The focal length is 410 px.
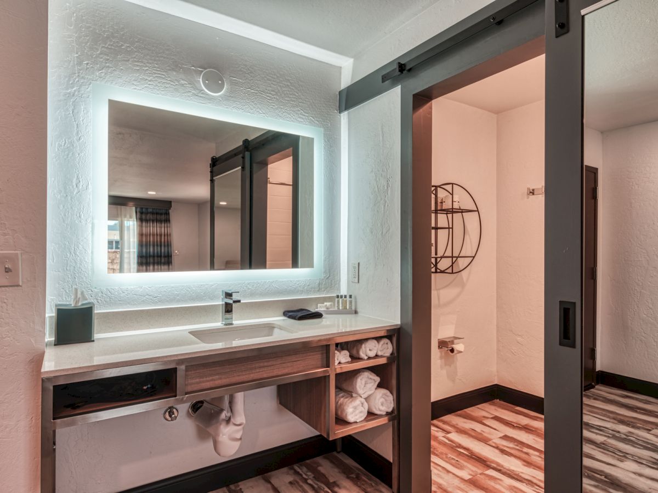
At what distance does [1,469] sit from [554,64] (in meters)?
2.35

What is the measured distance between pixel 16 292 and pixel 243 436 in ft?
4.44

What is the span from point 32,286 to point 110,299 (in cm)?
47

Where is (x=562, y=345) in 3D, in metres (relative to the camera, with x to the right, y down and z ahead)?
(0.81, 0.34, 1.40)

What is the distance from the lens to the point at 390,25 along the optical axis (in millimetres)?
2182

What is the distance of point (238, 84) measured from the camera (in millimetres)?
2271

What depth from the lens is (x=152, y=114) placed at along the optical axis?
2037 mm

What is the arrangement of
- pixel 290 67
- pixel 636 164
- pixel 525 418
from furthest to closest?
pixel 525 418, pixel 290 67, pixel 636 164

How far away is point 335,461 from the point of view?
2.42 meters

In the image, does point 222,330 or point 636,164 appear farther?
point 222,330

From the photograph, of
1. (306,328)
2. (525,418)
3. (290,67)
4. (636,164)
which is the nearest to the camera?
(636,164)

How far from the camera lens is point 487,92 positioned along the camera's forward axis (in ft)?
9.74

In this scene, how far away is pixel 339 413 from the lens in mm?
2010

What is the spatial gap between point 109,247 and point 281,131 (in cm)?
115

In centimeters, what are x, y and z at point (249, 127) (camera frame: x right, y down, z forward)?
(-46, -68, 232)

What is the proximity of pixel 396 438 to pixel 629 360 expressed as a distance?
3.83ft

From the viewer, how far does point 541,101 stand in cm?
310

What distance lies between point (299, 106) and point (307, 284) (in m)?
1.09

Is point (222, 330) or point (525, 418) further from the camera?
point (525, 418)

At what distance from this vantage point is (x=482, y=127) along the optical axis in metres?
3.35

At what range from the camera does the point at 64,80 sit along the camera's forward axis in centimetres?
181

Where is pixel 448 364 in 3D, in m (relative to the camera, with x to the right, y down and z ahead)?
(0.91, 0.90, 3.10)

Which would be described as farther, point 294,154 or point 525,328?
point 525,328
